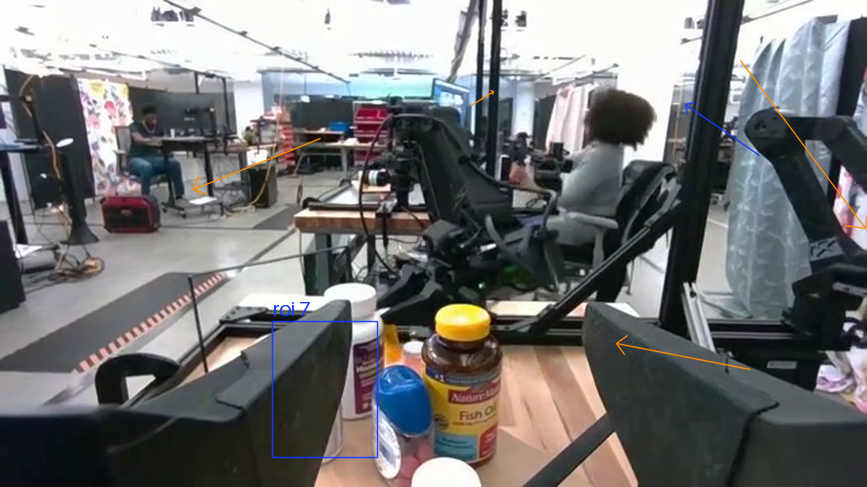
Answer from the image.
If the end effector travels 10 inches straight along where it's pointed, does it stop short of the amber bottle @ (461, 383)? no
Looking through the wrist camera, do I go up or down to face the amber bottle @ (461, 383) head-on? down
